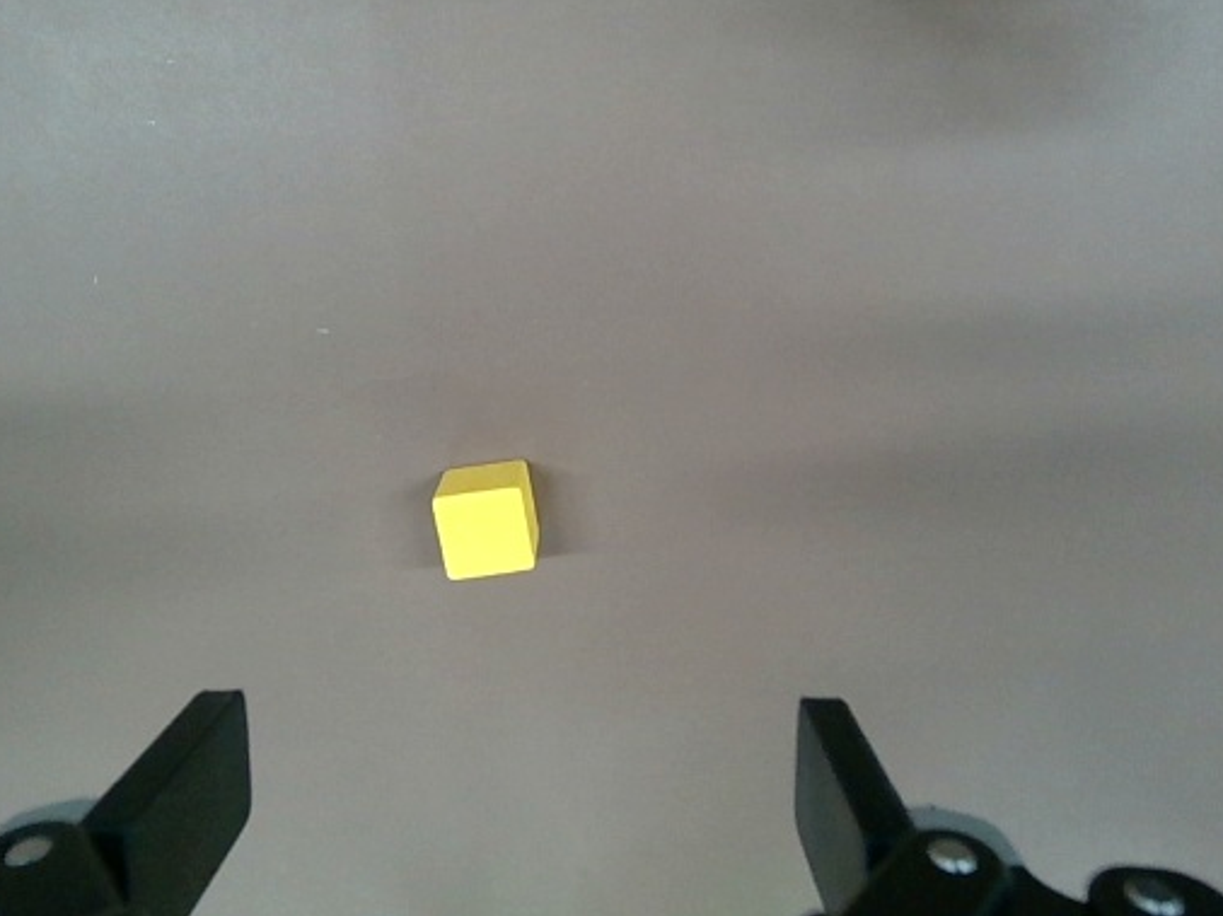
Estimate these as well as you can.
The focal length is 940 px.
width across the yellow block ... 5.3 centimeters
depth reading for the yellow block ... 49.6 centimeters
